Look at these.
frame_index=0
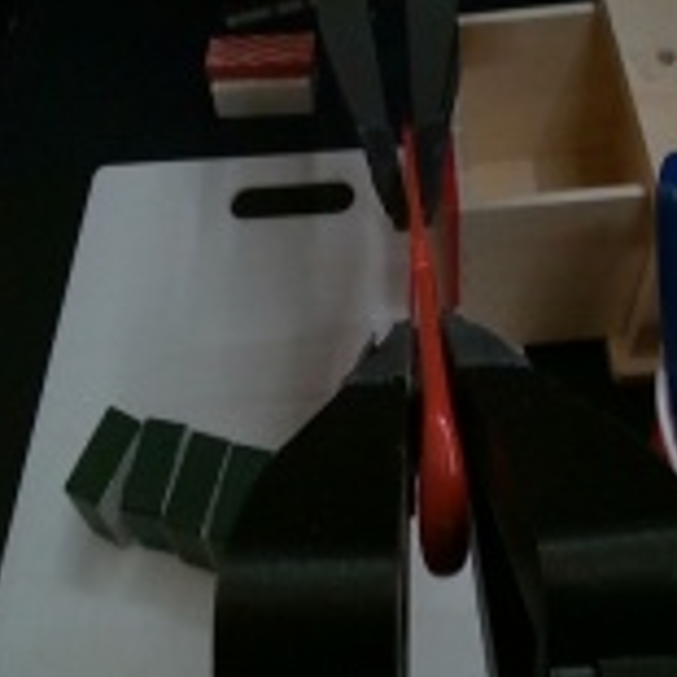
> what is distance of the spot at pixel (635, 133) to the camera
About 12.1in
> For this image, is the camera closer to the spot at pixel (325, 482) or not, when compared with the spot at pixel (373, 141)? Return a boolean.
True
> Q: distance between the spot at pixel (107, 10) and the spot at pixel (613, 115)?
About 13.7in
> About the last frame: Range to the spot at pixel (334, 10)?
About 9.4in
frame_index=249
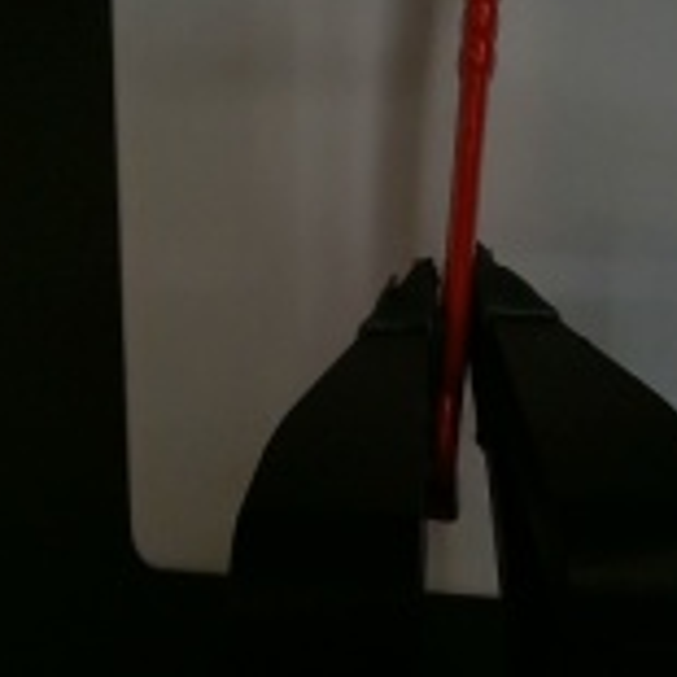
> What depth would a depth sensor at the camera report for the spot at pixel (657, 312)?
About 6.1in
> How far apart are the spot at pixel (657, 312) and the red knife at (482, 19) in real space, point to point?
About 3.1in
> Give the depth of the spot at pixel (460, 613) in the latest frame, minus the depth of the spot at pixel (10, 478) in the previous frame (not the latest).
-6.5in
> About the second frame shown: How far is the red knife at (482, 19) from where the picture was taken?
About 4.2in
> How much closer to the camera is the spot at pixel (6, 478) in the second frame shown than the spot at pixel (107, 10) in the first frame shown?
11.4in
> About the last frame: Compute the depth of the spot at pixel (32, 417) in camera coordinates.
About 7.5in
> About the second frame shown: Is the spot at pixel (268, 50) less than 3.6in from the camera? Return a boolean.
False
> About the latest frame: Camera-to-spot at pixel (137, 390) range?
About 7.2in
